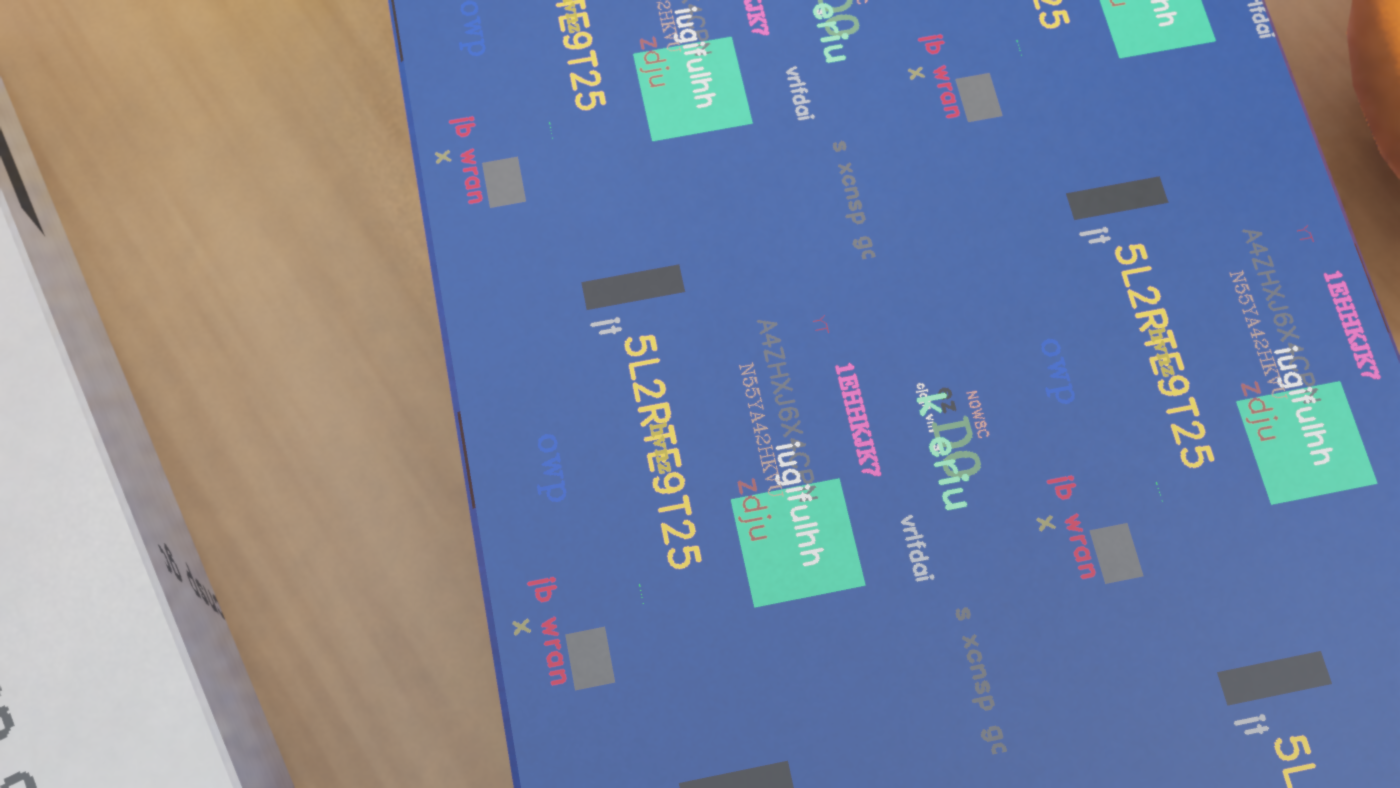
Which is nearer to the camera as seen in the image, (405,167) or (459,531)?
(459,531)

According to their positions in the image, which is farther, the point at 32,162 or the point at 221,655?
the point at 32,162

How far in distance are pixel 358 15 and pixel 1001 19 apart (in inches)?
4.81

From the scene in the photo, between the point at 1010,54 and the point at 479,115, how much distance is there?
64 mm

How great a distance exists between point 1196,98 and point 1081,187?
1.9cm

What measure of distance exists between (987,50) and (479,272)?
0.066 metres

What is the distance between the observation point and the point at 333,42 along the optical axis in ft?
0.905

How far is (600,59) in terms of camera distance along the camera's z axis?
0.199 m

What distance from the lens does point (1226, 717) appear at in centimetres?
17.1

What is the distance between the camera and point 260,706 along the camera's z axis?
0.771ft

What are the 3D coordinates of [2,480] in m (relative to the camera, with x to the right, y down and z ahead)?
(-0.087, 0.011, 0.208)

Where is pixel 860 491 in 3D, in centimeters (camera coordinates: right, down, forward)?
(1.7, 1.0, 17.9)

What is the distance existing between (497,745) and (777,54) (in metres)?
0.104

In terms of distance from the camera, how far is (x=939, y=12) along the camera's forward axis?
20.1 cm

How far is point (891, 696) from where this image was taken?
17.1cm

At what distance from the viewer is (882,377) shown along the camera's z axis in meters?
0.184

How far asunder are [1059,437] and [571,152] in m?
0.065

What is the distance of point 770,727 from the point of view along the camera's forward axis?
0.170 meters

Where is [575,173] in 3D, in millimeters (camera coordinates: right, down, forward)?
(-14, -26, 193)

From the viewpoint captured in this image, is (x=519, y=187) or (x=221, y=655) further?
(x=221, y=655)

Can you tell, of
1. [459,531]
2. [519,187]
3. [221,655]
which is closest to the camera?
[519,187]

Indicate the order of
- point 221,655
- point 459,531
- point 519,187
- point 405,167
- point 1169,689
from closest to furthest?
point 1169,689 < point 519,187 < point 221,655 < point 459,531 < point 405,167

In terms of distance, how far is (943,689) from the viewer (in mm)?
172
